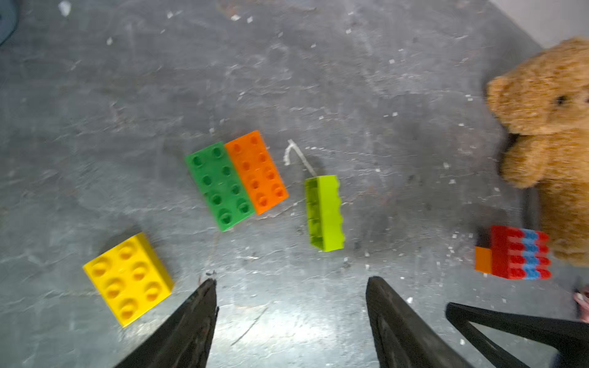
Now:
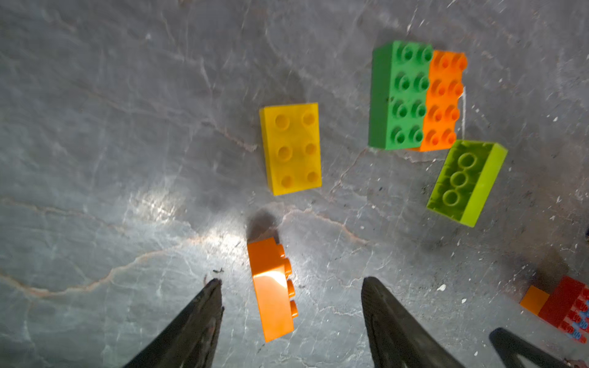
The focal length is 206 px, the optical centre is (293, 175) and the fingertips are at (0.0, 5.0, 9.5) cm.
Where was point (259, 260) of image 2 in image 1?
out of view
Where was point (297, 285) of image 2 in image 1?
out of view
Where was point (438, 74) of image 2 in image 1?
[237, 157]
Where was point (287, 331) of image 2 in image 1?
out of view
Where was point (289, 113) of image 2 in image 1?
[107, 257]
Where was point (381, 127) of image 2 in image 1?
[213, 215]
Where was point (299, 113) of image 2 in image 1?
[115, 254]
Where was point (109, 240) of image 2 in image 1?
out of view
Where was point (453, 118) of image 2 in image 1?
[271, 177]
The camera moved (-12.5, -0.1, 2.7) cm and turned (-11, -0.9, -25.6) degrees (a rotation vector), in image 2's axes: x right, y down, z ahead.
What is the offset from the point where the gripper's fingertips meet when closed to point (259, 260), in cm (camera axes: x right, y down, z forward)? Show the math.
Match in image 1: out of view, so can't triangulate
Depth by eye ≈ 12.9 cm
Right of the camera ≈ -2.1 cm
Down from the camera ≈ 5.0 cm
Offset = (right, down, depth) − fingertips = (-2.1, 5.0, 12.9) − (0.0, 5.0, 9.5) = (-2.1, 0.0, 3.4) cm
If I closed now, would that point be between the fingertips? no
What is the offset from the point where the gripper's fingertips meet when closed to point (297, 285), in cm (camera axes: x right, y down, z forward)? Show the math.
Match in image 1: out of view, so can't triangulate
Depth by eye ≈ 16.7 cm
Right of the camera ≈ 0.3 cm
Down from the camera ≈ 8.3 cm
Offset = (right, down, depth) − fingertips = (0.3, 8.3, 16.7) − (0.0, 5.0, 9.5) = (0.3, 3.3, 7.2) cm
If I closed now, would that point be between the fingertips? no
